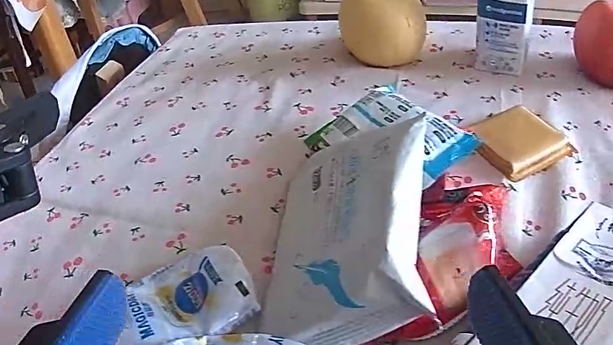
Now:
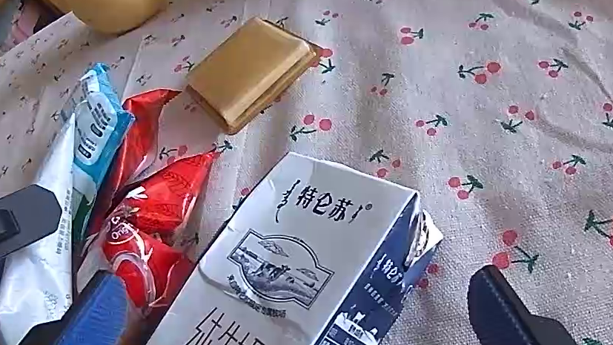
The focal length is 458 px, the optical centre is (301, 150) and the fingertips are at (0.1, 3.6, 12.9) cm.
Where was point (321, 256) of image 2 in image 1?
out of view
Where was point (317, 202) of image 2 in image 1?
out of view
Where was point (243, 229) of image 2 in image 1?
[576, 237]
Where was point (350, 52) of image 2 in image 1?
[590, 156]
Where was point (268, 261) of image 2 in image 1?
[599, 257]
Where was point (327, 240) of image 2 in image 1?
out of view
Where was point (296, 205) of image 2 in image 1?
[607, 231]
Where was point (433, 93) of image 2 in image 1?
out of view
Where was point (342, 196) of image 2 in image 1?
out of view
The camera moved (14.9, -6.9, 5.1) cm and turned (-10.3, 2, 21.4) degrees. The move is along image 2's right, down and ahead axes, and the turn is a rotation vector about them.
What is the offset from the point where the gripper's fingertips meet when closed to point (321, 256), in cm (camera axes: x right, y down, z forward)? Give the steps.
In image 1: out of view, so can't triangulate
Depth by eye ≈ 12.7 cm
Right of the camera = (x − centre x) × depth / focal length = (321 − 301) × 12.7 / 458 = 0.6 cm
Down from the camera = (y − centre y) × depth / focal length = (256 − 150) × 12.7 / 458 = 2.9 cm
From the fingertips = (right, down, depth) − fingertips = (0.6, 2.9, 12.7) − (0.1, 3.6, 12.9) = (0.5, -0.7, -0.2) cm
Between the fingers? yes
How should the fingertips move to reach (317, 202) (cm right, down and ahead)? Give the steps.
In image 1: out of view, so can't triangulate
Depth by eye ≈ 14.2 cm
Right of the camera = (x − centre x) × depth / focal length = (317 − 301) × 14.2 / 458 = 0.5 cm
Down from the camera = (y − centre y) × depth / focal length = (202 − 150) × 14.2 / 458 = 1.6 cm
From the fingertips = (right, down, depth) − fingertips = (0.5, 1.6, 14.2) − (0.1, 3.6, 12.9) = (0.4, -2.0, 1.3) cm
Between the fingers? no
